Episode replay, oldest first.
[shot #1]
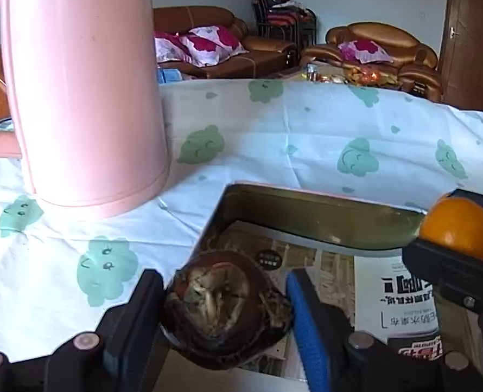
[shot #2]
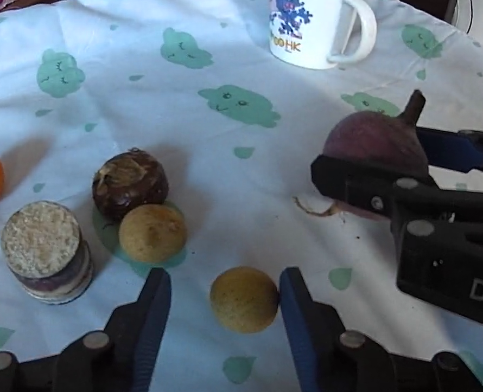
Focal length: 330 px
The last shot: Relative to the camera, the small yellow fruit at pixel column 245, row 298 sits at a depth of 4.4 inches.
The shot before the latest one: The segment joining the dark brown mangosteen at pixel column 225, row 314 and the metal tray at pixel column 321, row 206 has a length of 5.6 inches.
